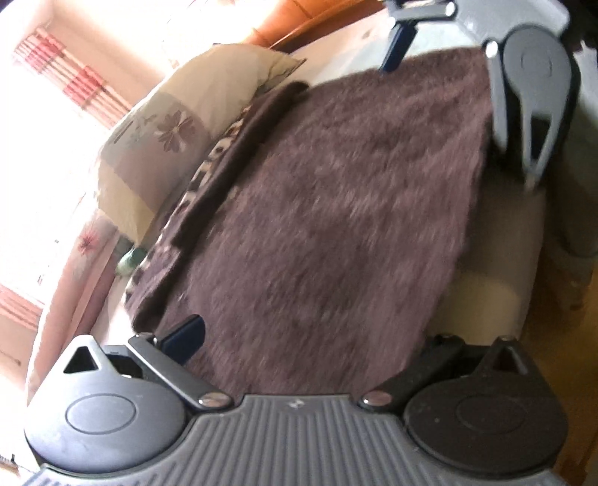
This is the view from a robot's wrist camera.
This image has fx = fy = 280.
Q1. Tell me how far into the scene the surface at <362, 383> sits, measured from the camera.
[A] 86mm [B] 128mm [C] 39mm [D] 58mm
A1. B

Q2. the depth at the surface at <391, 432>?
[A] 73mm [B] 49mm
A2. B

Q3. Please tell me whether the surface at <117, 210> or the surface at <290, 377> is farther from the camera.
[A] the surface at <290, 377> [B] the surface at <117, 210>
A3. B

Q4. Distance from the surface at <391, 432> to the surface at <362, 383>?
[A] 21mm [B] 85mm [C] 42mm
A4. B

Q5. If you measured from the camera, would the surface at <402, 159> or the surface at <496, 105> be closer?
[A] the surface at <402, 159> [B] the surface at <496, 105>
A5. B

Q6. The surface at <193, 59> — depth?
[A] 616mm [B] 1154mm
A6. A

Q7. Between the surface at <117, 210> and the surface at <496, 105>, how far is it?
[A] 174mm [B] 350mm [C] 706mm [D] 86mm
A7. C

Q8. If I drew a straight line from the surface at <290, 377> to the surface at <193, 59>, how long would it be?
[A] 824mm [B] 408mm
A8. A

